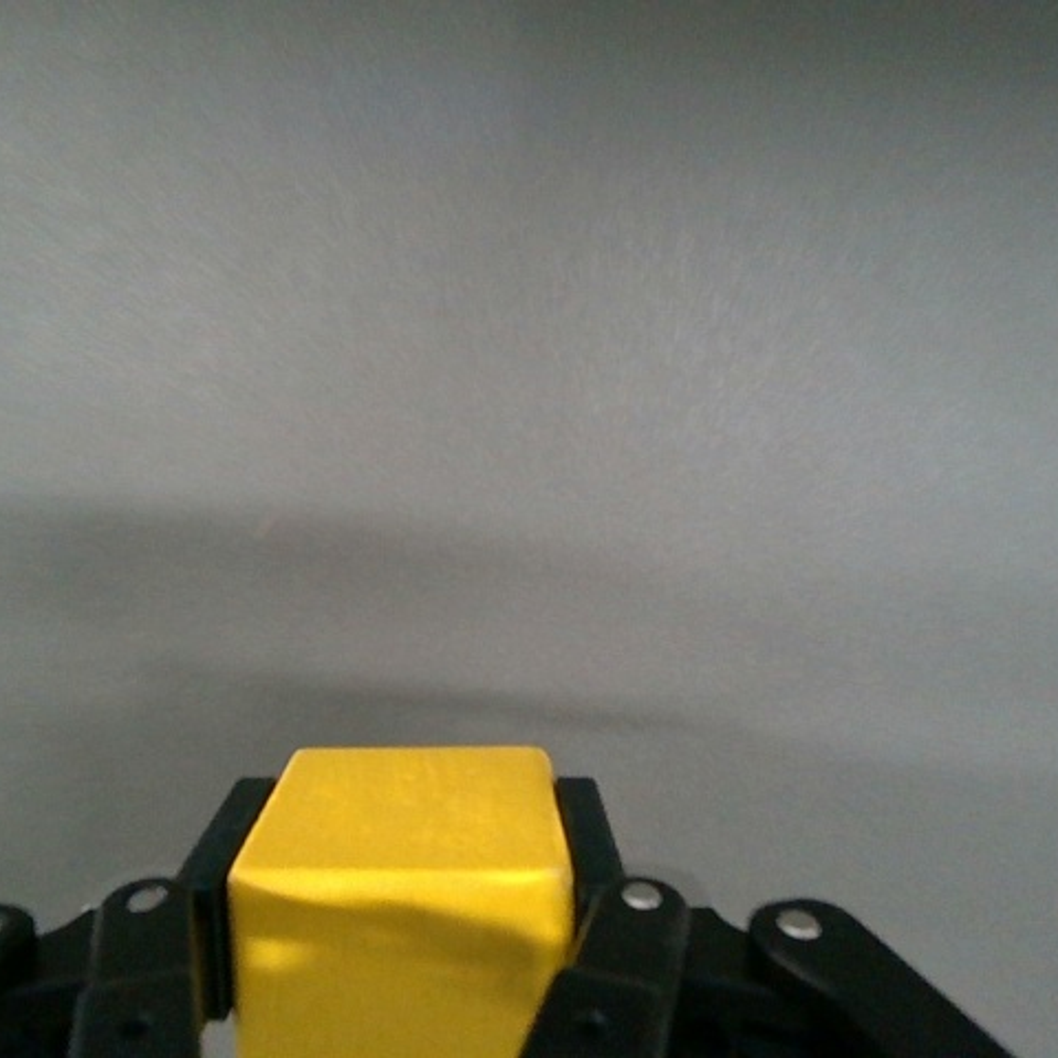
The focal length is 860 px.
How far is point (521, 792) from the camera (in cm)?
14.1
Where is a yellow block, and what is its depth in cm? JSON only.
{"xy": [400, 882], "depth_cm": 11.5}
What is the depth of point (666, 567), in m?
0.228
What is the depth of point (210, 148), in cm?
21.5
